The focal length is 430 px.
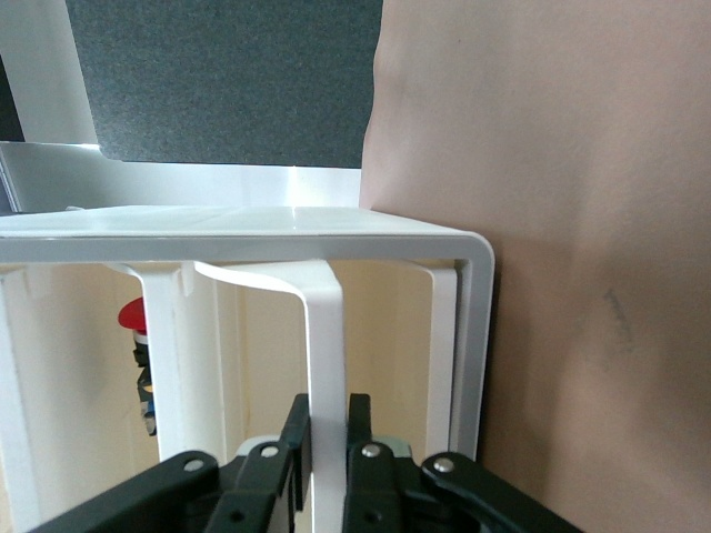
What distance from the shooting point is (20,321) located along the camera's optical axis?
0.615ft

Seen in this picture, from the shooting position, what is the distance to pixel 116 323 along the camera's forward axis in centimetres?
28.0

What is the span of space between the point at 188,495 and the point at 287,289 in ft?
0.275

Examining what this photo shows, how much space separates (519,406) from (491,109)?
14.5 centimetres

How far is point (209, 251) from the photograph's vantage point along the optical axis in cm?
18.2

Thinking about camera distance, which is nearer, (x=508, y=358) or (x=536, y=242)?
(x=536, y=242)

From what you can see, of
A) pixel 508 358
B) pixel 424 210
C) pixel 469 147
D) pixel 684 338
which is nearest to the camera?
pixel 684 338

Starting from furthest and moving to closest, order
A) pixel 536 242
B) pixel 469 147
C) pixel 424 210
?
pixel 424 210
pixel 469 147
pixel 536 242

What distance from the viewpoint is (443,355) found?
21.6 centimetres

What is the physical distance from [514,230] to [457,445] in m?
0.113

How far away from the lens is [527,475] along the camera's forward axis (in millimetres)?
182

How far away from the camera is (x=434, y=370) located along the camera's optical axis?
0.218m

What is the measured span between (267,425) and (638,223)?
30.5 cm

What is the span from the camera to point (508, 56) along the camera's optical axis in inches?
7.94

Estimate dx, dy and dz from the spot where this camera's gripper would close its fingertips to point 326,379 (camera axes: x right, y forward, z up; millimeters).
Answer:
(-1, -18, 26)

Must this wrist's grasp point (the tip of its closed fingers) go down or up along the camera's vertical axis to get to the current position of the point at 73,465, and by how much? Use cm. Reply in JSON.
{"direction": "down", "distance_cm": 4.2}

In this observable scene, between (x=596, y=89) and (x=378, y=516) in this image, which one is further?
(x=596, y=89)

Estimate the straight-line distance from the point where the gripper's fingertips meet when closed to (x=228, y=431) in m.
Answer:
0.175

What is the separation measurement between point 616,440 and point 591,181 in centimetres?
8.4

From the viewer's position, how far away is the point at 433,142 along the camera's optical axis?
1.019 ft

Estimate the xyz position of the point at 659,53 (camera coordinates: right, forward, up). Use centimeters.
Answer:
(8.3, 11.8, 6.0)

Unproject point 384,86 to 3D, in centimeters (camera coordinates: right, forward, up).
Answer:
(2.9, 47.5, 20.5)

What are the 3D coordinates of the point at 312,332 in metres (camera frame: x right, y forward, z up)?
(-0.016, 0.149, -0.021)

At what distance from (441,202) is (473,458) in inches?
6.31

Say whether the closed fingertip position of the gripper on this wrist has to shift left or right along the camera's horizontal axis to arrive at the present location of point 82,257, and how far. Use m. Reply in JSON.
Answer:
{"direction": "left", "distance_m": 0.104}

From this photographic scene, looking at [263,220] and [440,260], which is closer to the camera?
[440,260]

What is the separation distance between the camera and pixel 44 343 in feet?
0.671
